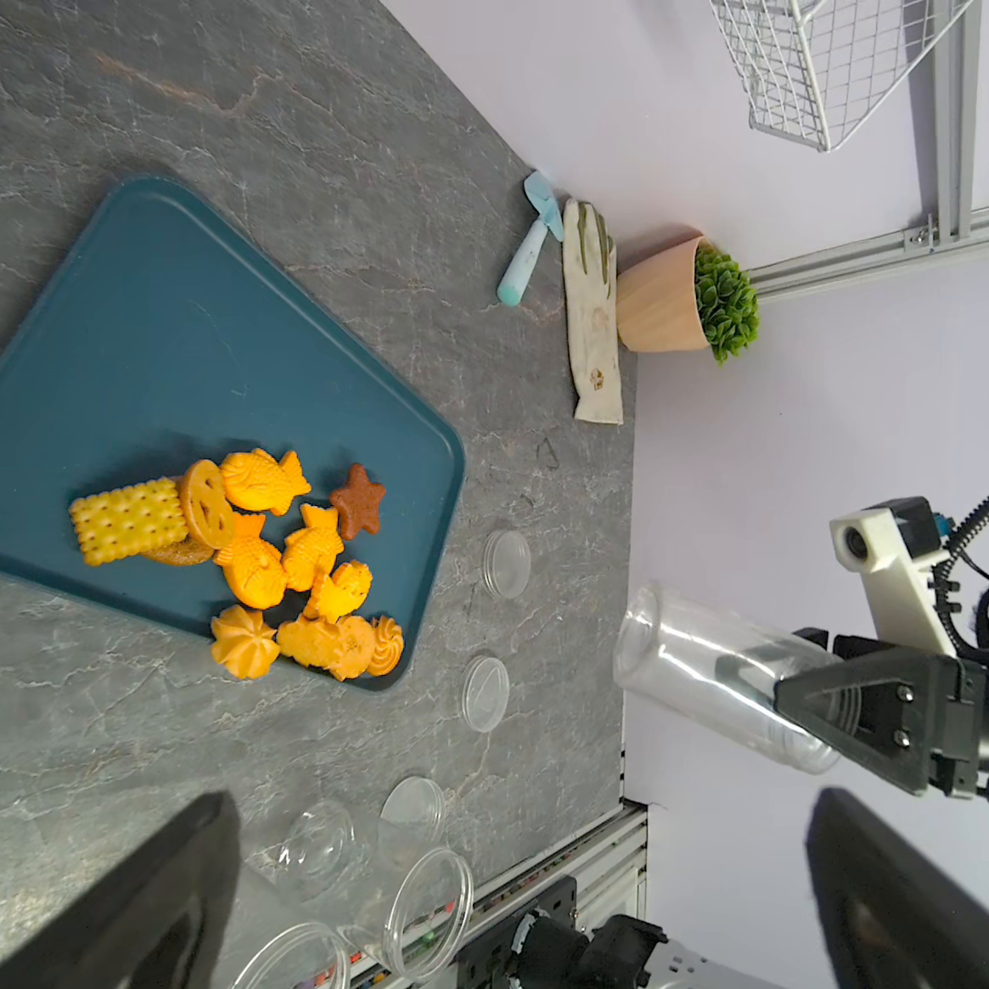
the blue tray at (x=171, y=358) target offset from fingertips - Left by 0.19 metres, up by 0.01 metres, forward by 0.27 metres
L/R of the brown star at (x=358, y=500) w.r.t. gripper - Left
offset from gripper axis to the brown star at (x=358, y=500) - Left by 0.11 metres, down by 0.10 metres
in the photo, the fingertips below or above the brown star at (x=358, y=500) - Below
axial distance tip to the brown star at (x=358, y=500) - 0.31 metres
